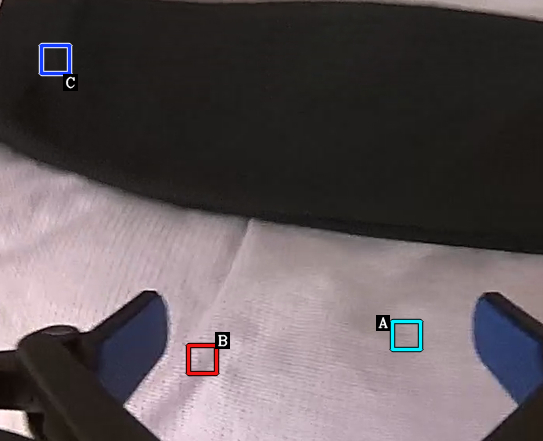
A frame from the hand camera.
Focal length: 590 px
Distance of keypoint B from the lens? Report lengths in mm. It's 226 millimeters away.
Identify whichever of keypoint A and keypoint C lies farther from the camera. My answer is keypoint C.
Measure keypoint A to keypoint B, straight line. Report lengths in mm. Roughly 83 millimeters.
